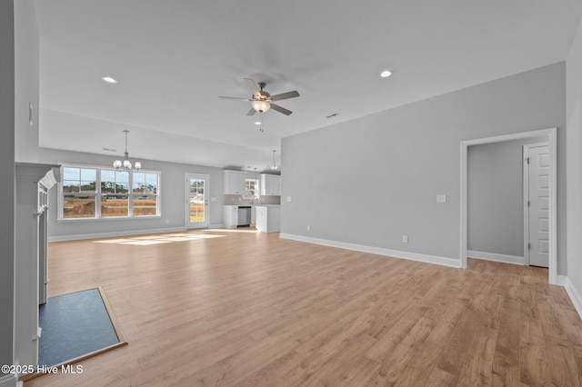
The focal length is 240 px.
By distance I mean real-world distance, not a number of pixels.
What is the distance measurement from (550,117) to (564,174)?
30.2 inches

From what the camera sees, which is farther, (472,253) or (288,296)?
(472,253)

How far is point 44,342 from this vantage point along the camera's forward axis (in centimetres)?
191

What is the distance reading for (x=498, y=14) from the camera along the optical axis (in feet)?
7.38

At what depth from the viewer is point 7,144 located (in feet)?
4.49

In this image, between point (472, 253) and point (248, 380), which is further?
point (472, 253)

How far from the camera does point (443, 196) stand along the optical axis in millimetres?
3994

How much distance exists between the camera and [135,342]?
1.88 metres

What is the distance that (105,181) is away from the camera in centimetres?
730

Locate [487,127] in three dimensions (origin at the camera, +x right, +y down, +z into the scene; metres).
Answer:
(2.95, -0.99, 3.60)

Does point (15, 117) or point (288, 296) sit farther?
point (288, 296)

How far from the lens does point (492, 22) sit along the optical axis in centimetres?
235

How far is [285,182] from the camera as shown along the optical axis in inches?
265

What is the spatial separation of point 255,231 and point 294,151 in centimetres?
345

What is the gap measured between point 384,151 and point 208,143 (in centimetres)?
503

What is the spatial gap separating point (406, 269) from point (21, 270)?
13.9 feet

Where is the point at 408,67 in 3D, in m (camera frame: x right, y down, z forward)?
(1.53, -1.64, 3.13)

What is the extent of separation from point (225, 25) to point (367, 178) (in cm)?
369

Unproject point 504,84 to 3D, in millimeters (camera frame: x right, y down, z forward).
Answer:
(3055, -1557, 3445)

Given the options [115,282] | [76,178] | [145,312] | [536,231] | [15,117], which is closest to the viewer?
[15,117]

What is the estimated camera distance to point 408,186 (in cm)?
440

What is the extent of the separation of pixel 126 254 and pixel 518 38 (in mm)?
6829

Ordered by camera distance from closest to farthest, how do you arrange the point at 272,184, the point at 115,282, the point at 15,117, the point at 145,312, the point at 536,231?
the point at 15,117 → the point at 145,312 → the point at 115,282 → the point at 536,231 → the point at 272,184
